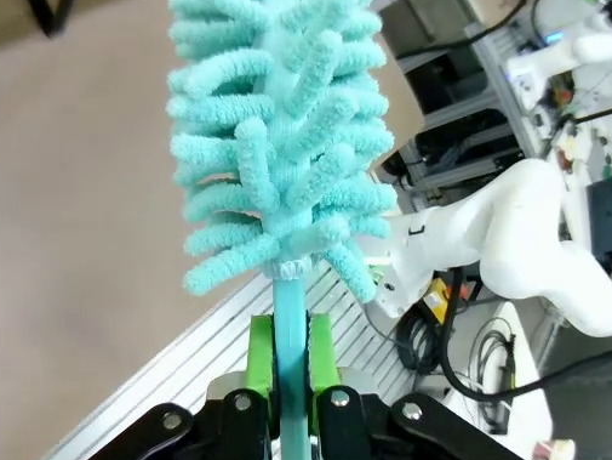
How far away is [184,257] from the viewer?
51.9 cm

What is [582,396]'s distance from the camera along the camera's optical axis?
254.7 cm

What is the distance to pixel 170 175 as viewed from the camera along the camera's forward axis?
52.0 centimetres

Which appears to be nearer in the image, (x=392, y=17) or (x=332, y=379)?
(x=332, y=379)

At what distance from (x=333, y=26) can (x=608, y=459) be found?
125.89 inches

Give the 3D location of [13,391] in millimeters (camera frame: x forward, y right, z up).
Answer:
(372, -309, -170)

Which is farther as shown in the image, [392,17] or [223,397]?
[392,17]

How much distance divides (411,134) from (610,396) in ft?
9.13

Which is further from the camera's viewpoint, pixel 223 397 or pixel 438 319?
pixel 438 319

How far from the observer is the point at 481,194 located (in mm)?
701

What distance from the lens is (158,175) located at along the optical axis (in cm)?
51.1

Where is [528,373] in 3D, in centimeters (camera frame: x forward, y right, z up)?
(108.6, 63.1, -39.9)

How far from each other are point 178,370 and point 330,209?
0.59m

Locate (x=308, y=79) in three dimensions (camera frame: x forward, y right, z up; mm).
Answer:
(99, 1, 35)

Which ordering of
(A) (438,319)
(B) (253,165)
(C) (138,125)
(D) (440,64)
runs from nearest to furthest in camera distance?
1. (B) (253,165)
2. (C) (138,125)
3. (A) (438,319)
4. (D) (440,64)

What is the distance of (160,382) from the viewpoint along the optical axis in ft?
1.98

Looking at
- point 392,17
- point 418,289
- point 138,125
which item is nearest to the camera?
point 138,125

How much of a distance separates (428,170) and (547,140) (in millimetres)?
592

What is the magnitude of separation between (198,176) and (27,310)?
405 millimetres

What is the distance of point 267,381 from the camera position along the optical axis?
0.12m

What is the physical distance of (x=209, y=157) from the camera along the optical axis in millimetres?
101

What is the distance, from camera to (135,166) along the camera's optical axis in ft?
1.62

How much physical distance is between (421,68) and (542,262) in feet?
5.96
